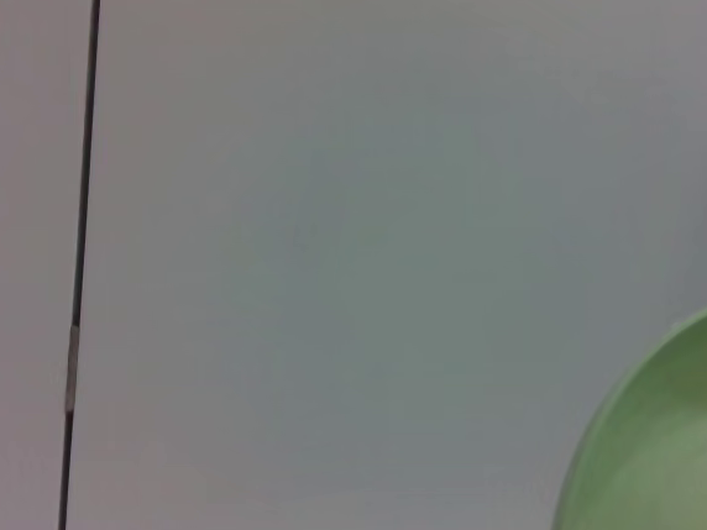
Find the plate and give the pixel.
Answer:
[687,450]

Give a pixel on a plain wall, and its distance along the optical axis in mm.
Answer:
[339, 213], 427 mm

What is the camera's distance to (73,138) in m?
0.40

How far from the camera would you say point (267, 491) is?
0.42 metres

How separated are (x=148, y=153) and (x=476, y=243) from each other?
192mm

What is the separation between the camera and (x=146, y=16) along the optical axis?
15.92 inches

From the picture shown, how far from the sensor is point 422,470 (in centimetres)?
43.9

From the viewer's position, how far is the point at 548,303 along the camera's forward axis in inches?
17.90

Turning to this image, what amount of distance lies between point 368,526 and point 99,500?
0.15 metres

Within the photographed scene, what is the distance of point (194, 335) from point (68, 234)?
84 millimetres

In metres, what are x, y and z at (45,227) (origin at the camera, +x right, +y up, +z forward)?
(-0.160, 0.019, 0.396)

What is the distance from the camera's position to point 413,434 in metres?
0.44

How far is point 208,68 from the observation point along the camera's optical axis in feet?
1.35

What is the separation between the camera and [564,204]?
0.46 meters

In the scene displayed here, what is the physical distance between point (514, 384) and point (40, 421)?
0.871ft

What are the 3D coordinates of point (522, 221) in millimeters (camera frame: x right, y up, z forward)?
(101, 26, 451)
